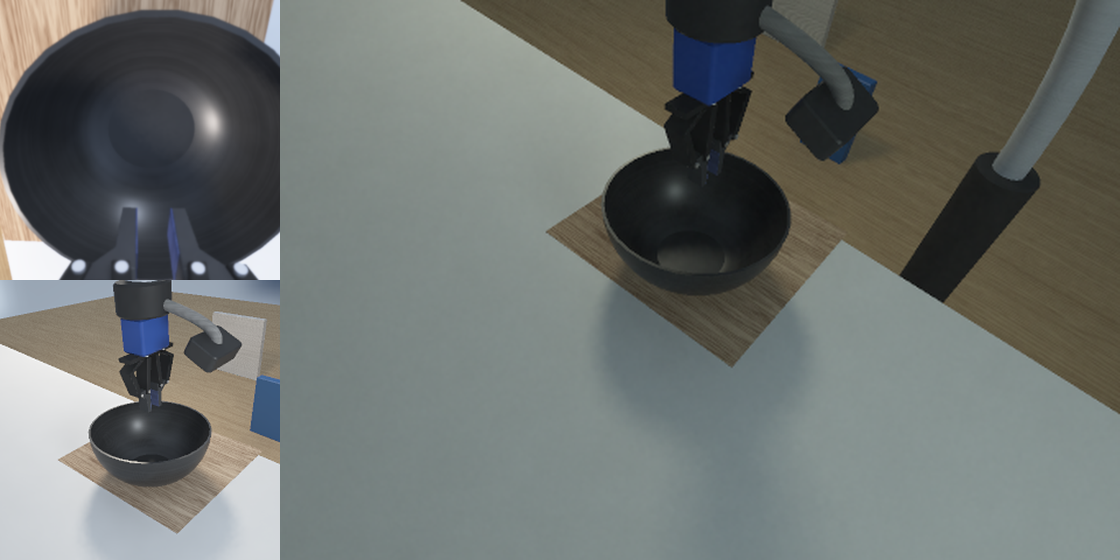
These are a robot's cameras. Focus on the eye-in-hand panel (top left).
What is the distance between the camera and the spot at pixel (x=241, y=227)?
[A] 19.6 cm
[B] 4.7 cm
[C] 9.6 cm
[A] 19.6 cm
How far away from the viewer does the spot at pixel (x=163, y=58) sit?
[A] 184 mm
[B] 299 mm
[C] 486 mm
[A] 184 mm
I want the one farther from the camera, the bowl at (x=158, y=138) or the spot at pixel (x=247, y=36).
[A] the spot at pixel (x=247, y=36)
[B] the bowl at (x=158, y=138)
[B] the bowl at (x=158, y=138)
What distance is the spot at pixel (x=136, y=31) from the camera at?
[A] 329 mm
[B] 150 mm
[B] 150 mm
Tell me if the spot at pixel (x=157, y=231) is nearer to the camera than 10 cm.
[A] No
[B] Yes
[A] No
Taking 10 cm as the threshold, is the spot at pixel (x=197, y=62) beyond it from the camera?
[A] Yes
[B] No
[A] Yes
